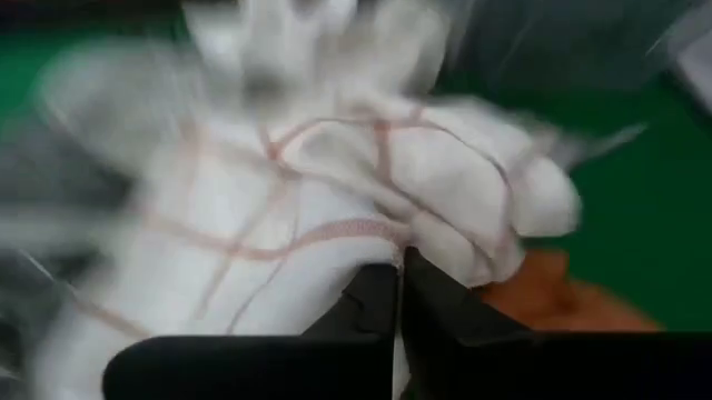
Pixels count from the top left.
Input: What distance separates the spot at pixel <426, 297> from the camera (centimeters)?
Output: The camera is 7.3 cm from the spot at pixel <426, 297>.
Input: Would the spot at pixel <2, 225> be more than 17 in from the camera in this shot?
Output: No
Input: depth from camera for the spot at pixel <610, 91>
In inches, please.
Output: 15.6 in.
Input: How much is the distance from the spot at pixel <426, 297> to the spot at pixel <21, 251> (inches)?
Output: I'd say 10.8 in.
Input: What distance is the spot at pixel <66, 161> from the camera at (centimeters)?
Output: I'd say 24.8 cm.
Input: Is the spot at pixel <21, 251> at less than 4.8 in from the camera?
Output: No
